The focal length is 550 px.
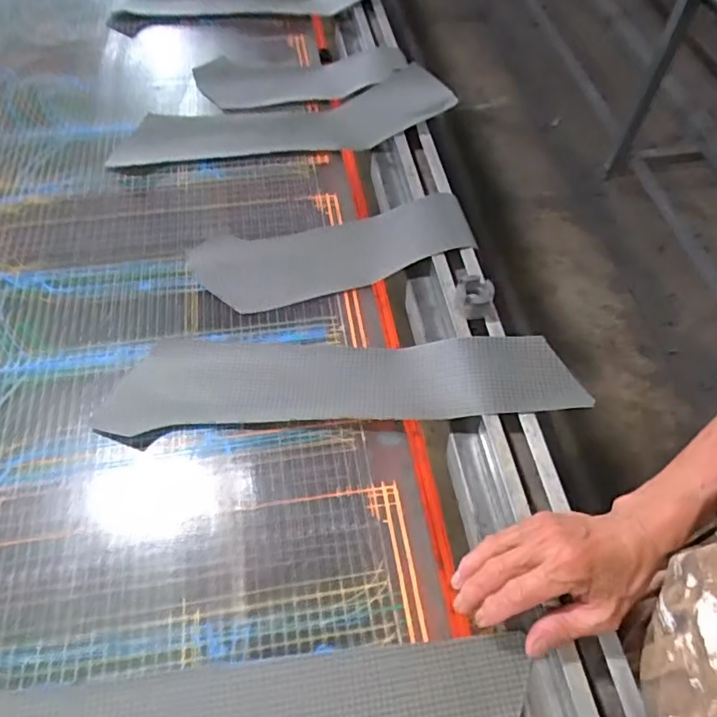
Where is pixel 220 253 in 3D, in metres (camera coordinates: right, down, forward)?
(-0.160, -0.122, 0.635)

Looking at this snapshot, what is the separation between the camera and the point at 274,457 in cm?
52.0

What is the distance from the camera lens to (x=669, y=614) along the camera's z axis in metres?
0.35

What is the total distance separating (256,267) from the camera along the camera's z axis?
24.87 inches

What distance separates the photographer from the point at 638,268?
158.8 centimetres

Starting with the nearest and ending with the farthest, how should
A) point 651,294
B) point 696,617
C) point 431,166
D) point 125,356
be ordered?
point 696,617, point 125,356, point 431,166, point 651,294

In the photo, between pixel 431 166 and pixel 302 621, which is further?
pixel 431 166

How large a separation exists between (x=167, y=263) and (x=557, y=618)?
0.53 m

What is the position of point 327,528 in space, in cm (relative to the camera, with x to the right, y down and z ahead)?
(-2.7, 14.9, 48.1)

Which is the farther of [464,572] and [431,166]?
[431,166]

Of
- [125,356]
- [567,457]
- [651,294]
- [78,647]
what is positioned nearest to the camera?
[78,647]

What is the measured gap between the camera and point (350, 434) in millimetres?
532

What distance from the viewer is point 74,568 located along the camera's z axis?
1.497 ft

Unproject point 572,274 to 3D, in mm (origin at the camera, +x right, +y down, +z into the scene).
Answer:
(621, -244, 1593)

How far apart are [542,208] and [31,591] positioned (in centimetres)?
168.2

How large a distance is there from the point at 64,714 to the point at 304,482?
244 mm

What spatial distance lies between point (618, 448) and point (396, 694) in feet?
3.59

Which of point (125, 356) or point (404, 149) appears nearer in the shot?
point (125, 356)

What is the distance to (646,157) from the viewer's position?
1.74 m

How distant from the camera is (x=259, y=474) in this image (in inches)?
20.15

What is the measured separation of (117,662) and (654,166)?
1.92 m

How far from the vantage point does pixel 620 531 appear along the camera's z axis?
0.41 meters

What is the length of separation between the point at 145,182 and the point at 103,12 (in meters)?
0.50
